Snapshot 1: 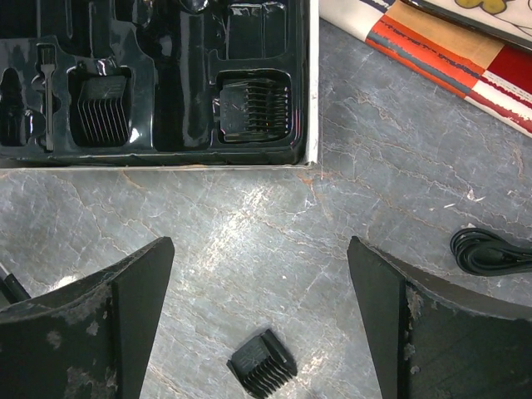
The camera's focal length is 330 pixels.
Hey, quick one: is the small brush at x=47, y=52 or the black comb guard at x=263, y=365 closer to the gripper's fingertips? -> black comb guard
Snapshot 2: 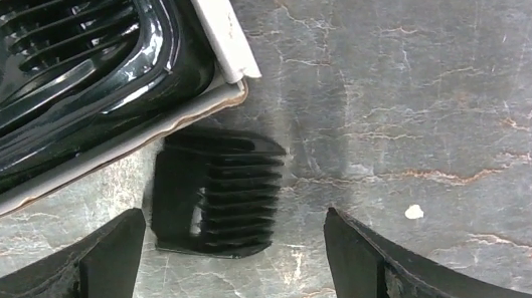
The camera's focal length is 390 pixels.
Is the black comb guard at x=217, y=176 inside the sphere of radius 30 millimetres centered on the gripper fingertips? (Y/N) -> Y
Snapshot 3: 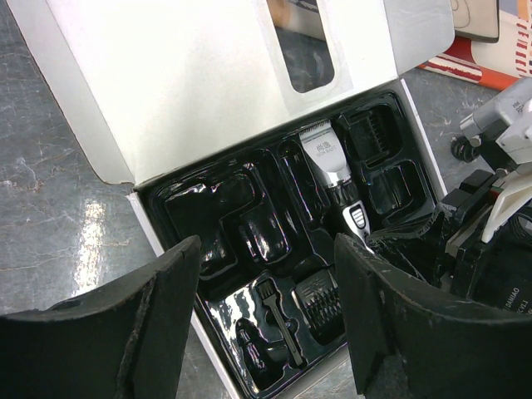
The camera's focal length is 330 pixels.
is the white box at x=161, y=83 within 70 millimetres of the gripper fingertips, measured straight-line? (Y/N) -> N
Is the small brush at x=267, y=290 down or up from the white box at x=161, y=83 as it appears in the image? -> down
